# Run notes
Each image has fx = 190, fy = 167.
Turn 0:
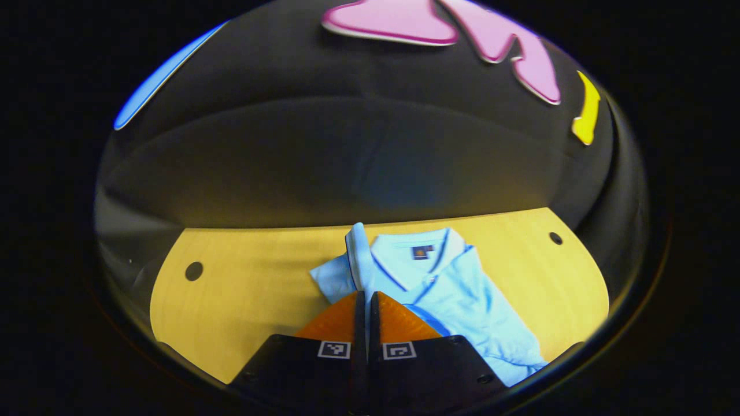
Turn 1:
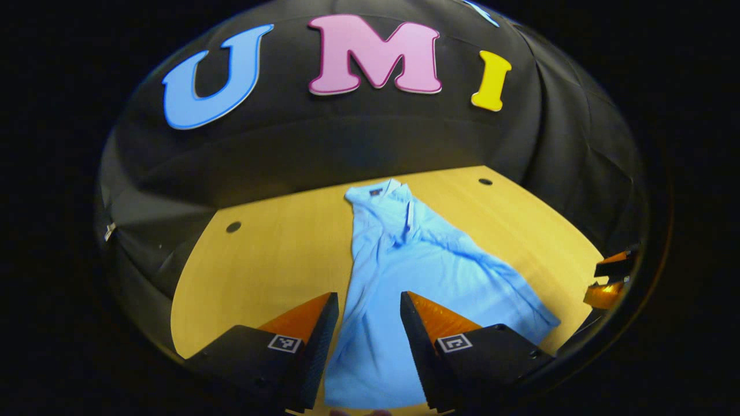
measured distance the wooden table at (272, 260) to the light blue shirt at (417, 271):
28.4 centimetres
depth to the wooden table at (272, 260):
33.4 centimetres
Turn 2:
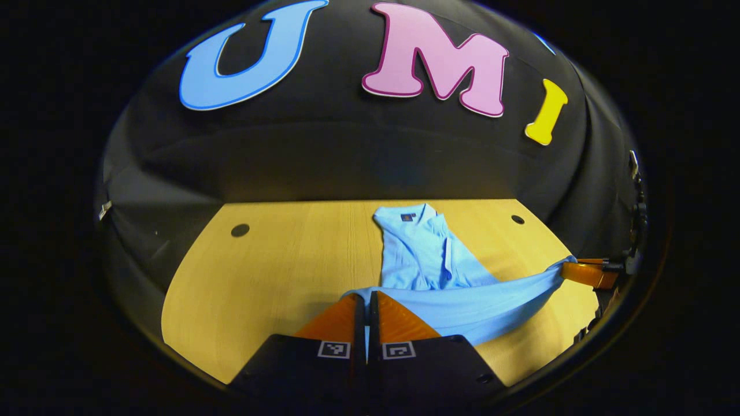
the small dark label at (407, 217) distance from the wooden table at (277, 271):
34.3 centimetres
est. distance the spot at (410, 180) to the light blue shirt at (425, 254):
22.8 centimetres
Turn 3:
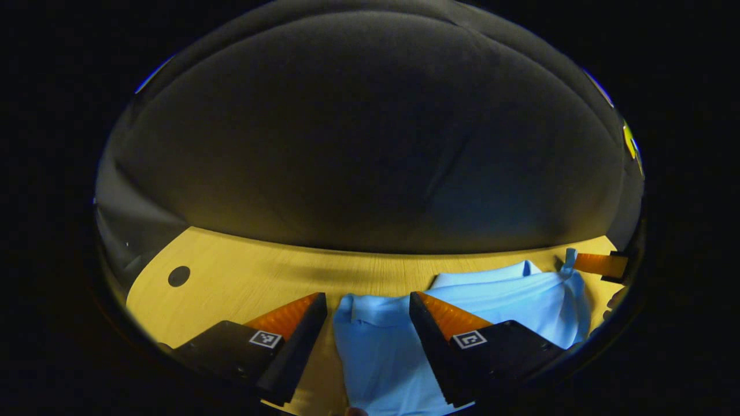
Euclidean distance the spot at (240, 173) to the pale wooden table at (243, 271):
15.3 centimetres
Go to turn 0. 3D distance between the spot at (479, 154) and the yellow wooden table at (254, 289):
40.6 centimetres
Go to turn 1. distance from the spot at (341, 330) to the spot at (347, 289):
8.2 centimetres
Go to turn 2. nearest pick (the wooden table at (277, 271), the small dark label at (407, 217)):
The wooden table
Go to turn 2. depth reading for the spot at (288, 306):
24.7 centimetres
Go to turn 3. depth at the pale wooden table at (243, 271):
19.5 centimetres
